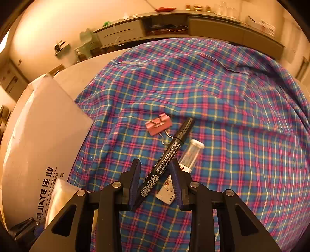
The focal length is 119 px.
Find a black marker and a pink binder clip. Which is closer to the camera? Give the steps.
Black marker: at (167, 155), depth ≈ 13.2 cm
Pink binder clip: at (159, 124), depth ≈ 15.7 cm
Depths: 13.2 < 15.7
Closer: black marker
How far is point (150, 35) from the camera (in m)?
1.018
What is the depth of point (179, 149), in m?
0.145
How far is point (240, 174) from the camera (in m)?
0.111
